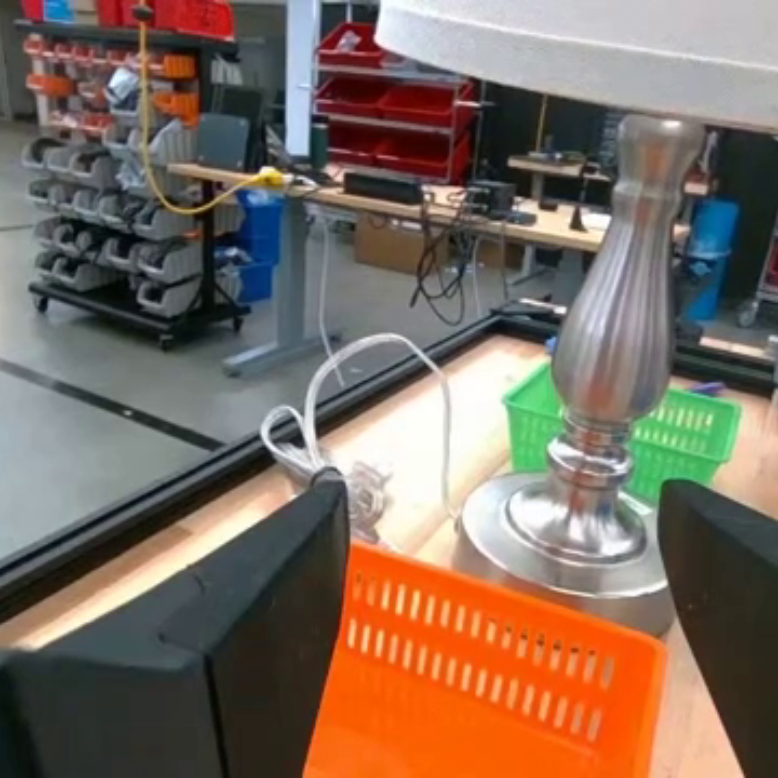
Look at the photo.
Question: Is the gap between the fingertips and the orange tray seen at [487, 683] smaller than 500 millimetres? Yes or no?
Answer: Yes.

